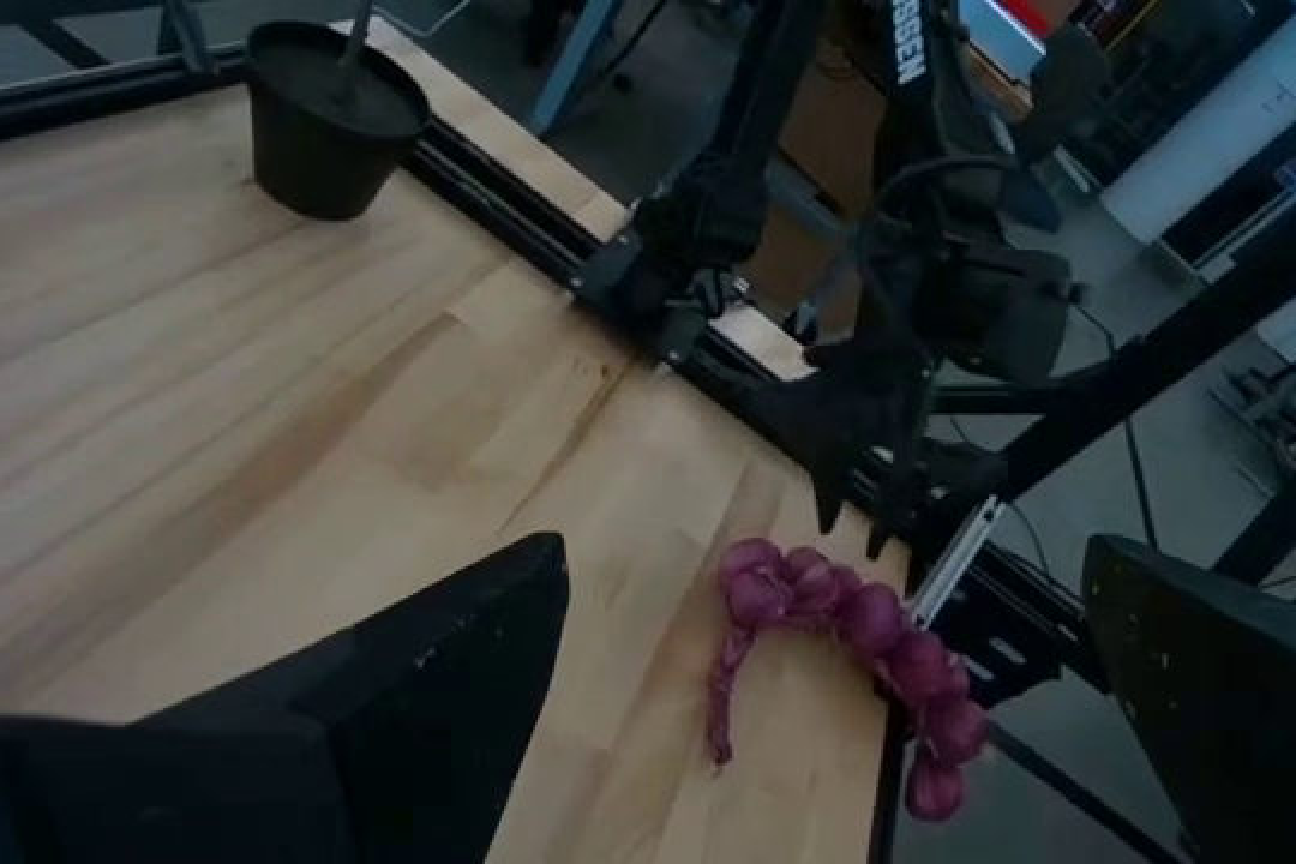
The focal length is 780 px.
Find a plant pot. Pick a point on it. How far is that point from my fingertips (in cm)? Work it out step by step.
Where the fingertips would meet: pixel (835, 574), depth ~ 11.0 cm
Plant pot: pixel (334, 118), depth ~ 52.8 cm
Ahead = object depth - fingertip depth = 52.8 - 11.0 = 41.8 cm
Right of the fingertips ~ -30.4 cm
Down from the fingertips ~ -23.8 cm
Distance = sqrt(ahead**2 + right**2 + down**2) = sqrt(41.8**2 + (-30.4)**2 + (-23.8)**2) = 56.9 cm
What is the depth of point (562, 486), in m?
0.586
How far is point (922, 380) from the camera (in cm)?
49.8
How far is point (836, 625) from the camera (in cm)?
63.5
